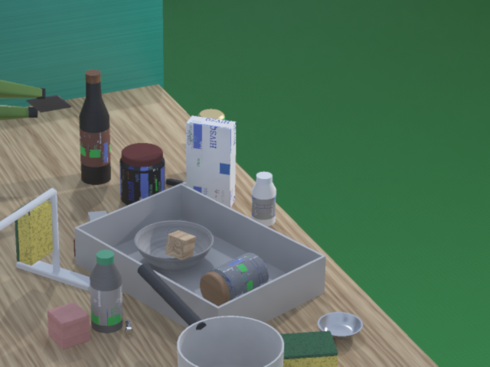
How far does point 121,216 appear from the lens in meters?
3.125

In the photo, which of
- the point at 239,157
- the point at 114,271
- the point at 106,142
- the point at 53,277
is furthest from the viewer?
the point at 239,157

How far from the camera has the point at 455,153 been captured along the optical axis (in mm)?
5563

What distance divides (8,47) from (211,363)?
1.115 metres

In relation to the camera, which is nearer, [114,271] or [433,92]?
[114,271]

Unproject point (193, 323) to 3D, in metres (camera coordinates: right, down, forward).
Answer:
(-0.084, 0.227, 2.742)

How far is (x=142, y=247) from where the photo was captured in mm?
3089

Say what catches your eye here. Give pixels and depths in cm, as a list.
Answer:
- bowl (340, 324): 290.7 cm
- jar (233, 279): 292.3 cm

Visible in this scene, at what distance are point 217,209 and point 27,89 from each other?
0.435 meters

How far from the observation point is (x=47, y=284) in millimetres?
3024

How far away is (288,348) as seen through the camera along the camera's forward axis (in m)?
2.779

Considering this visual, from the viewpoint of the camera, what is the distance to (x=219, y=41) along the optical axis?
6.389m

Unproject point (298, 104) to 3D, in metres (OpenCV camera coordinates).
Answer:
(0.188, -0.276, 5.892)

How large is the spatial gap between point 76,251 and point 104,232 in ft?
0.222

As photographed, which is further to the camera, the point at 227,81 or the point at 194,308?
the point at 227,81

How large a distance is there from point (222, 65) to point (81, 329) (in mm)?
3424

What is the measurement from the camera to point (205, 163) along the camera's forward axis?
128.20 inches

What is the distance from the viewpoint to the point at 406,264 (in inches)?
193.27
